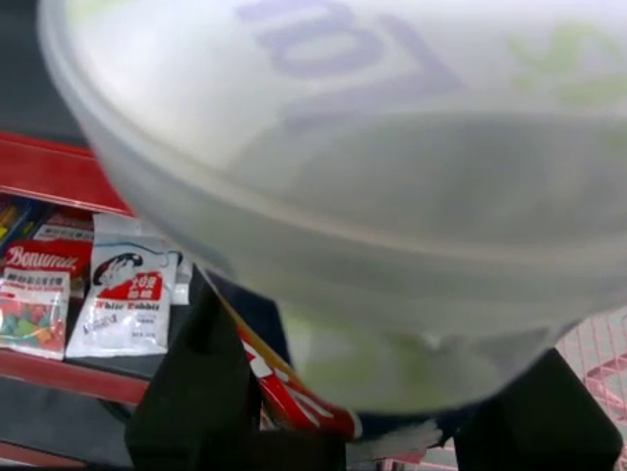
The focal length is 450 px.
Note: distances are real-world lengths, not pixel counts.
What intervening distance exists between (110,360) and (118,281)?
0.356 feet

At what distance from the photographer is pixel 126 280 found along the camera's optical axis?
642 mm

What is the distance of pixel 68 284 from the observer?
0.632 meters

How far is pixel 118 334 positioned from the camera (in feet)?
2.018

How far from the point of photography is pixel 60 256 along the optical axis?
0.654m

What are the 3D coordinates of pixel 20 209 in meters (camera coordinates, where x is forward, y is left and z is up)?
(0.716, 0.472, 0.041)

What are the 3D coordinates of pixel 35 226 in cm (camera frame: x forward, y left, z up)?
(71.1, 44.4, 1.4)

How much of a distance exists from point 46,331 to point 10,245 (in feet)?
0.533

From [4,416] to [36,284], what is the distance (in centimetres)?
48.7

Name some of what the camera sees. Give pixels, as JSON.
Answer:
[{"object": "chip can", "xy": [422, 165]}]

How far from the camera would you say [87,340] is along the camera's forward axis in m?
0.614

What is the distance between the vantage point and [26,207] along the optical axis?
2.374 ft

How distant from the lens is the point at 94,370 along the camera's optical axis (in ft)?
1.991

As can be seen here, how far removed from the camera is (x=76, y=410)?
0.935 metres

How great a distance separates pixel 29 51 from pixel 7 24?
0.188ft
